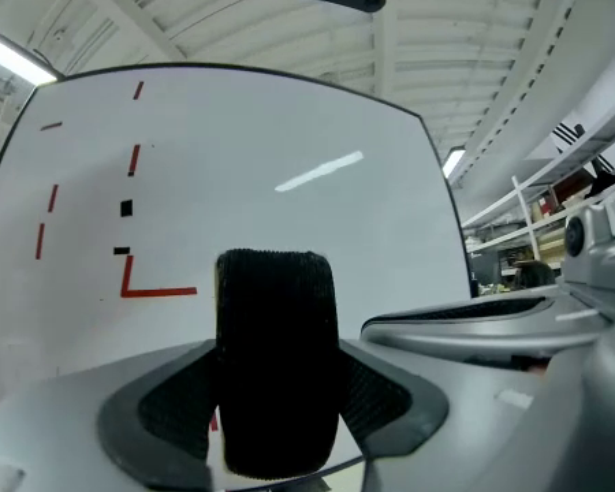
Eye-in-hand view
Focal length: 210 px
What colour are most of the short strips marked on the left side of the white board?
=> Red
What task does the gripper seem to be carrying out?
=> Wiping a whiteboard
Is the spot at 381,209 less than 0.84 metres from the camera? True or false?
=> true
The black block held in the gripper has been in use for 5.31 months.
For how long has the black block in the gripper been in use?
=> 5.31 months
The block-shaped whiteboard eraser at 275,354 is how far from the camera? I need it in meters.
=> Roughly 0.093 metres from the viewpoint.
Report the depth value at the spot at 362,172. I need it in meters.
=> Around 0.452 metres.
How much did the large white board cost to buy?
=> The photo can't show what the board cost.
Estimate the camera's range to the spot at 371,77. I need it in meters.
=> Maybe 1.626 metres.
